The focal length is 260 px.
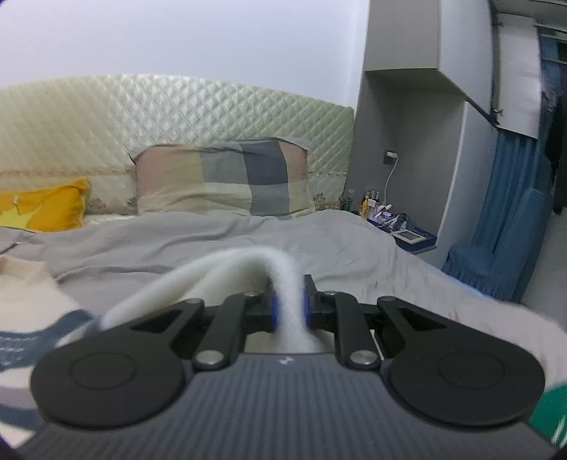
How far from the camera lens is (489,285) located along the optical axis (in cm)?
117.6

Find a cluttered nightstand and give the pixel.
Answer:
[400, 226]

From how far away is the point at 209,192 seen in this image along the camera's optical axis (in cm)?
82.4

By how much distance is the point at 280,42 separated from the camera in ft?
3.31

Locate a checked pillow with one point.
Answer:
(223, 177)

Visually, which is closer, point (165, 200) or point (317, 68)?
point (165, 200)

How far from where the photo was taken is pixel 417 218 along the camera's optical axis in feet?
4.59

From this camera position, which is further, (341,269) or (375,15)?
(375,15)

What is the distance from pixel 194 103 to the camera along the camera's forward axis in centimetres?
91.1

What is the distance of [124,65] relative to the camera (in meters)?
0.75

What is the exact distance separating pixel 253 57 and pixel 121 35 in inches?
23.30

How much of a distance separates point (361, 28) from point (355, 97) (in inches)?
17.06

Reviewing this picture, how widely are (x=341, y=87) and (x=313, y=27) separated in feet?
1.17

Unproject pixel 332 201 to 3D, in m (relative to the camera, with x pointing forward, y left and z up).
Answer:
(1.294, -0.215, 0.097)

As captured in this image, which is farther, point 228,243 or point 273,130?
point 273,130

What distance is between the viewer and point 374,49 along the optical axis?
1.07m

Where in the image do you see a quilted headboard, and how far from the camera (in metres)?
[142,113], 0.835 metres

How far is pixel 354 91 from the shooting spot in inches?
48.85

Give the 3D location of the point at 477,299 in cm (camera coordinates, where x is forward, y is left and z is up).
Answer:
(48.7, -44.6, -18.6)

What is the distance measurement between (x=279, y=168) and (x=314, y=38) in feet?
2.39
